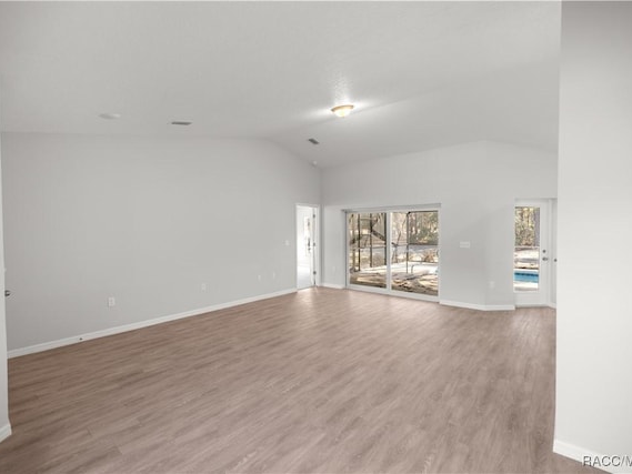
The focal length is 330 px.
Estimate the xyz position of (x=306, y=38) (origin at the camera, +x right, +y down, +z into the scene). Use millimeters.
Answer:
(-75, -1446, 2413)

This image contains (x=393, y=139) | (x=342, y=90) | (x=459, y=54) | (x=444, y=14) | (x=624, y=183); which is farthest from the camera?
(x=393, y=139)

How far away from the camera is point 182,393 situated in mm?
2879

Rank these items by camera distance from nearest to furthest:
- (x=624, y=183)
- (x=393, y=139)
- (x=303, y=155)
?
(x=624, y=183) < (x=393, y=139) < (x=303, y=155)

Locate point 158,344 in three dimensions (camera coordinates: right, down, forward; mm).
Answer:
(-1956, 1333, 4066)

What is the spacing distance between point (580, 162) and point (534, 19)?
1171 millimetres

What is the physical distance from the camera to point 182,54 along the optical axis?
8.02 ft

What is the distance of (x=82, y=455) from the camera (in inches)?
82.2

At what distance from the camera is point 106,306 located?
443cm

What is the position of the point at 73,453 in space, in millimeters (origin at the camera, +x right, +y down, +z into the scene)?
(-1566, 1399, 2110)

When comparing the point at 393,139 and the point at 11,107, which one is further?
the point at 393,139

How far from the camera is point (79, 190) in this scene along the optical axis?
416cm

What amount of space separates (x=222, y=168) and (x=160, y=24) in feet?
12.8

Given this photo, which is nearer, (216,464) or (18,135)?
(216,464)

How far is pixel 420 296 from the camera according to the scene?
21.6 feet

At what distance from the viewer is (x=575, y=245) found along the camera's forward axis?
2074mm

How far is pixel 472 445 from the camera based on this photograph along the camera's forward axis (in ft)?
7.20

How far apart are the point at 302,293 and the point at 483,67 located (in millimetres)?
5264

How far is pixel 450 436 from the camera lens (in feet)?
7.50

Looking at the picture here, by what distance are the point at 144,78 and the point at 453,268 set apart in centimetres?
543

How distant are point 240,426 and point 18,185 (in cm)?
368

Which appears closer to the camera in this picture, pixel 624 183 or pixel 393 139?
pixel 624 183

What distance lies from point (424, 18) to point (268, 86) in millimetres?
1577
